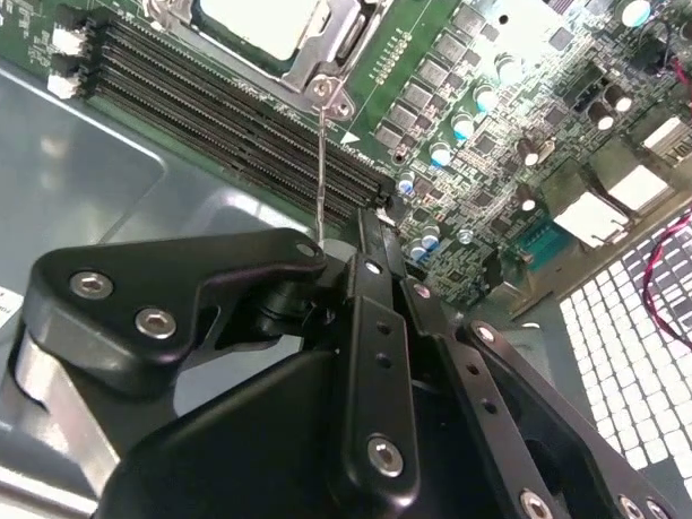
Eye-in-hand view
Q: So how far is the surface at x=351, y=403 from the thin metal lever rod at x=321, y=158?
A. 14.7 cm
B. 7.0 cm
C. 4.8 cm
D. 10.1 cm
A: A
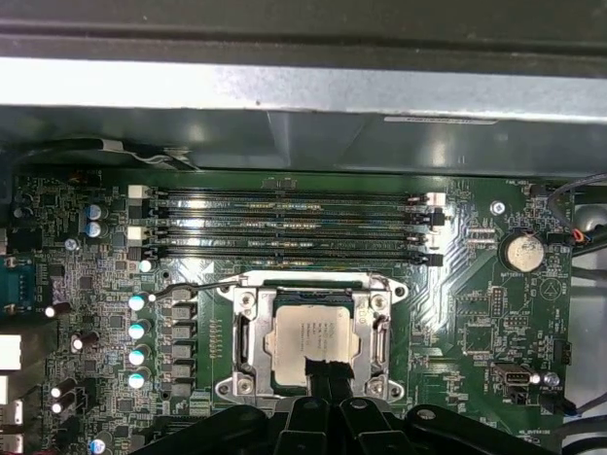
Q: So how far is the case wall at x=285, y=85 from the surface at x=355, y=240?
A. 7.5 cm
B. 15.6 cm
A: B
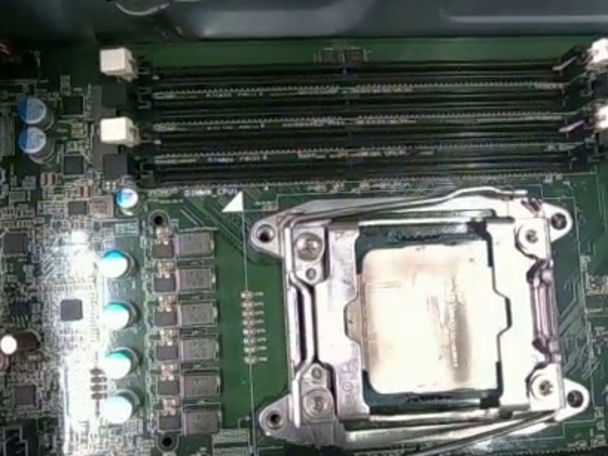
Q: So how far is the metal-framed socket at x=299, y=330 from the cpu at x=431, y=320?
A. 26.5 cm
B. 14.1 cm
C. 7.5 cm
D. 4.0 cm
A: D
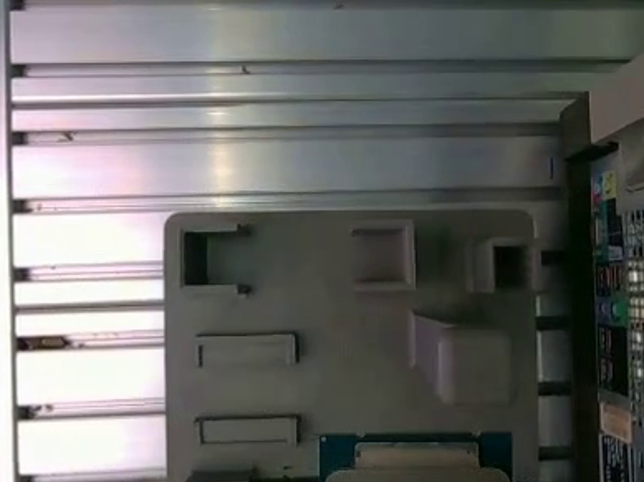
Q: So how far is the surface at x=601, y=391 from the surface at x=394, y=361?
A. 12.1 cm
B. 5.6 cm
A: A
